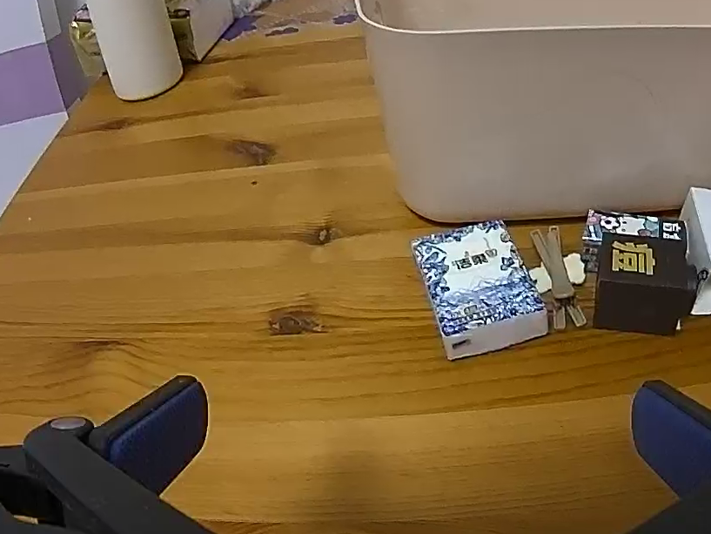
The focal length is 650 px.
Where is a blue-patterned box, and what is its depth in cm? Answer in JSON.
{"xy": [477, 289], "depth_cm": 29.4}
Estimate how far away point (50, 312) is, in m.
0.332
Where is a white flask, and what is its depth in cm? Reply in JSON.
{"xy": [127, 9], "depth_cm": 47.1}
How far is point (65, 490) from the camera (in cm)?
7.3
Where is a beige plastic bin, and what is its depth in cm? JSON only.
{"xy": [612, 87], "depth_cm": 28.7}
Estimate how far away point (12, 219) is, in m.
0.406
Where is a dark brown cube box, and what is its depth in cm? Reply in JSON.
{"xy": [645, 283], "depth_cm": 27.5}
